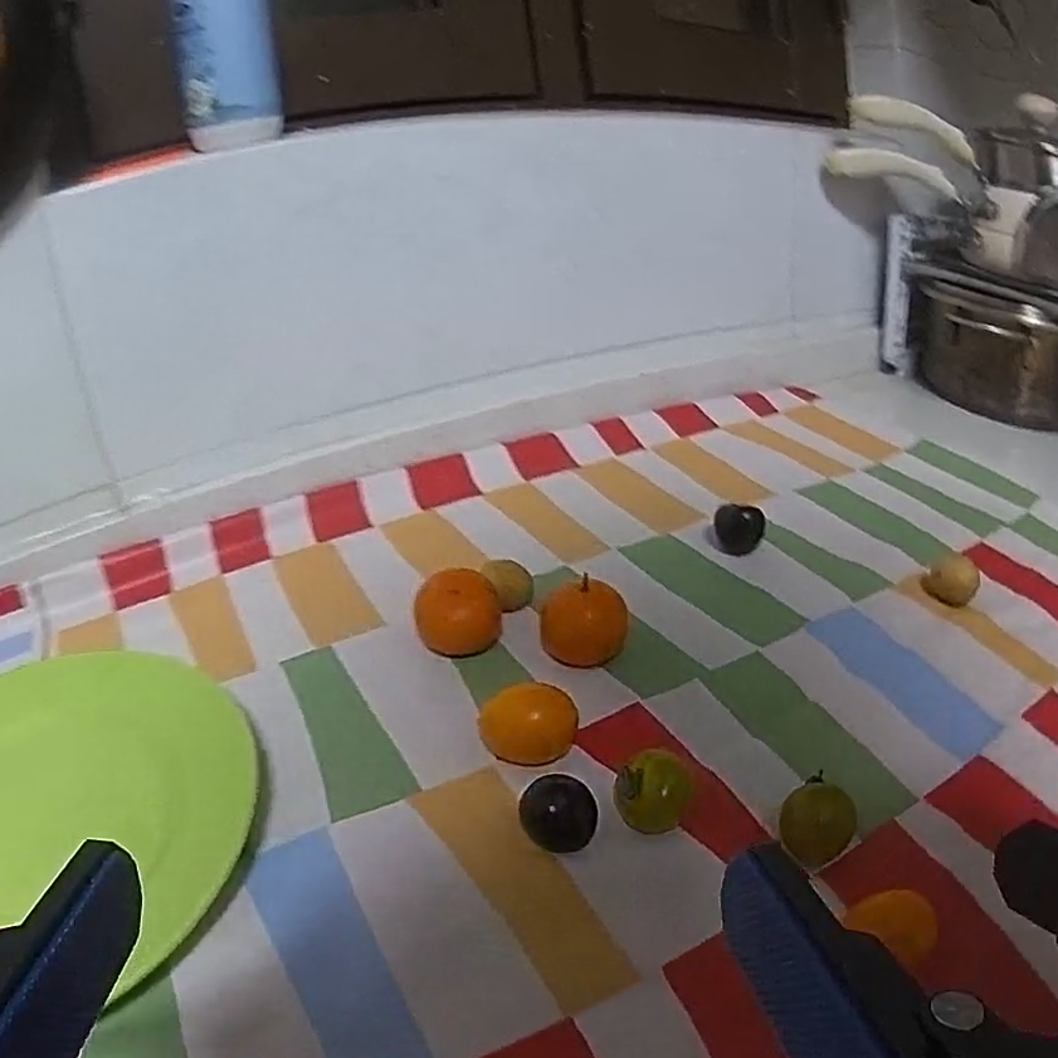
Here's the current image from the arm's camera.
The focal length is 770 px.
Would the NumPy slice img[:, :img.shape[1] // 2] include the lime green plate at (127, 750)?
yes
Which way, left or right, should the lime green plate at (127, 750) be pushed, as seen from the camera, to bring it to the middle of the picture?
right
